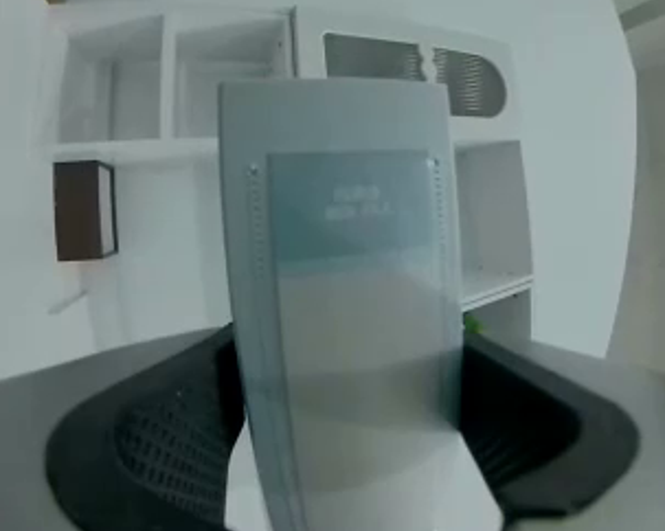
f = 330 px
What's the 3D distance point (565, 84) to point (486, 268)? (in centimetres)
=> 108 centimeters
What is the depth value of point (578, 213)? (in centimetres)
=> 132 centimeters
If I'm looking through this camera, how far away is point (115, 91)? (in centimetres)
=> 65 centimeters
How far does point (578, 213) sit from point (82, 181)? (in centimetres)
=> 181 centimeters
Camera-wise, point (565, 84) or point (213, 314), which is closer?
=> point (213, 314)
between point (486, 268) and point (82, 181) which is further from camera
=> point (486, 268)
